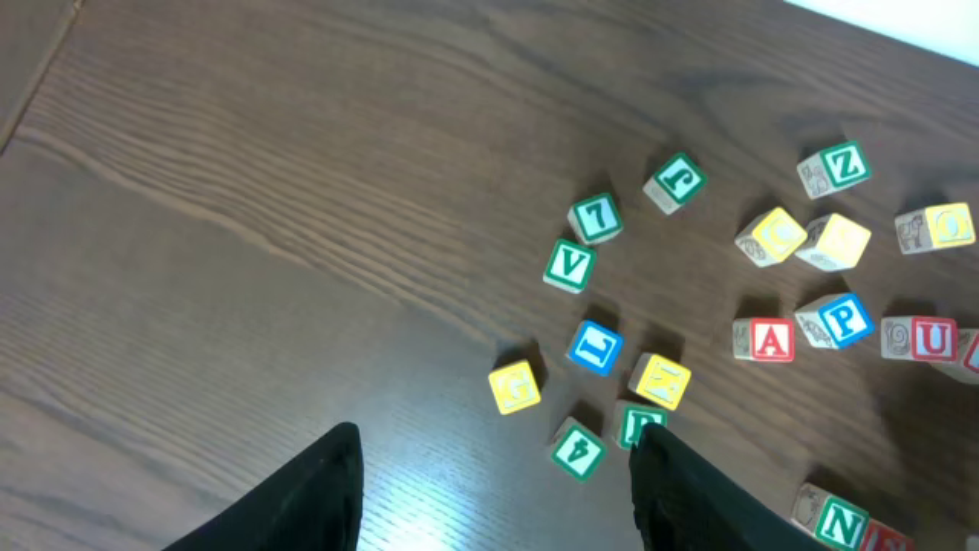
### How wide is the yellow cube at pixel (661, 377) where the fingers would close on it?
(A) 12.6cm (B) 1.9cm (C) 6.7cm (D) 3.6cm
(D) 3.6cm

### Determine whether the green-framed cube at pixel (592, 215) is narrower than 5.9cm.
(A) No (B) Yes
(B) Yes

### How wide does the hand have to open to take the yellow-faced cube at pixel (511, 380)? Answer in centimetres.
2.9cm

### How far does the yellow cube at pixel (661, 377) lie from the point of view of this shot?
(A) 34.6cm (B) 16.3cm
(A) 34.6cm

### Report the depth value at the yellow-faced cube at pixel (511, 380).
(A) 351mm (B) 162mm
(A) 351mm

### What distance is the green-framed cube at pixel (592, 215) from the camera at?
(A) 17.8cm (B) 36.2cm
(B) 36.2cm

